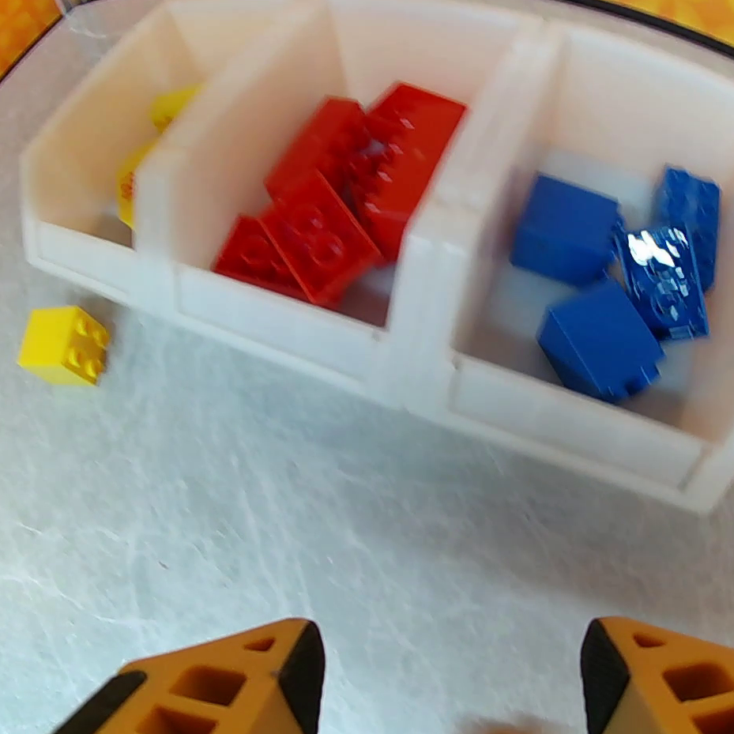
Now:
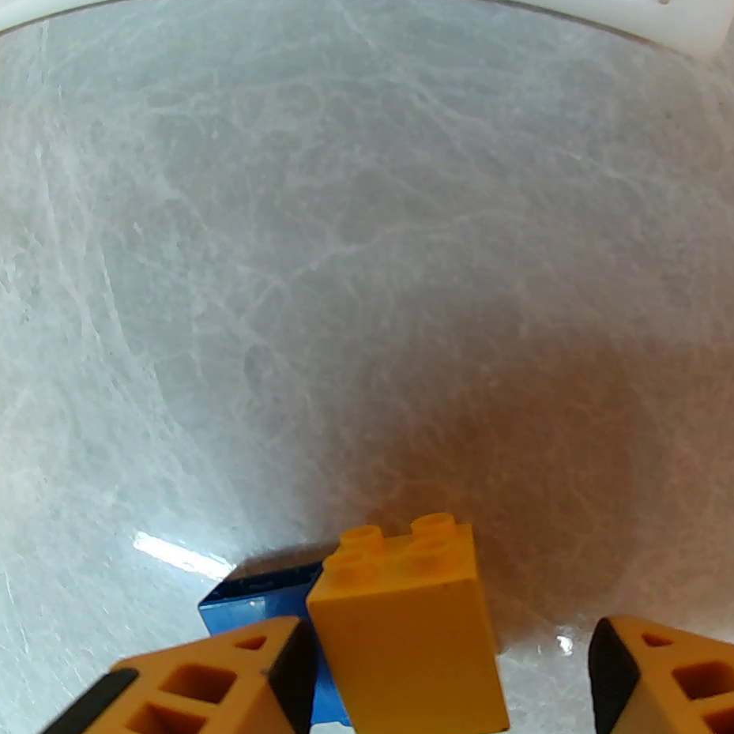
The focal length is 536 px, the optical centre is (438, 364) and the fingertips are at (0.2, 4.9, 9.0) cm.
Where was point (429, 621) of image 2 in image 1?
out of view
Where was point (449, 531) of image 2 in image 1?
out of view
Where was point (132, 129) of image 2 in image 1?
[324, 483]
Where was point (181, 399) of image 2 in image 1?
[355, 668]
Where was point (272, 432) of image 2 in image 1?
[413, 697]
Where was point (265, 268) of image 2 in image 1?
[421, 608]
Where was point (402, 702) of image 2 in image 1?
out of view
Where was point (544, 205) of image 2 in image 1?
[589, 592]
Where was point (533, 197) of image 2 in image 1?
[583, 587]
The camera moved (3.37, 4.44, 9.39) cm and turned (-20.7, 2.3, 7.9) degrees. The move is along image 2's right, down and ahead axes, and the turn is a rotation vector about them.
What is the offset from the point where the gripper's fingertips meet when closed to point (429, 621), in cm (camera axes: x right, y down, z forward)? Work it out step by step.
Same point in image 1: out of view, so can't triangulate
Depth ≈ 8.4 cm
Right of the camera ≈ -0.2 cm
Down from the camera ≈ 4.4 cm
Offset = (right, down, depth) - fingertips = (-0.2, 4.4, 8.4) - (0.2, 4.9, 9.0) = (-0.4, -0.5, -0.6) cm
Is that point where the fingertips would close? yes
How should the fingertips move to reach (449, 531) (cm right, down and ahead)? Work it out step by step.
Same point in image 1: out of view, so can't triangulate
Depth ≈ 10.5 cm
Right of the camera = (x - centre x) * depth / focal length = (449 - 438) * 10.5 / 536 = 0.2 cm
Down from the camera = (y - centre y) * depth / focal length = (531 - 364) * 10.5 / 536 = 3.3 cm
Offset = (right, down, depth) - fingertips = (0.2, 3.3, 10.5) - (0.2, 4.9, 9.0) = (0.0, -1.6, 1.5) cm
Is that point where the fingertips would close? no
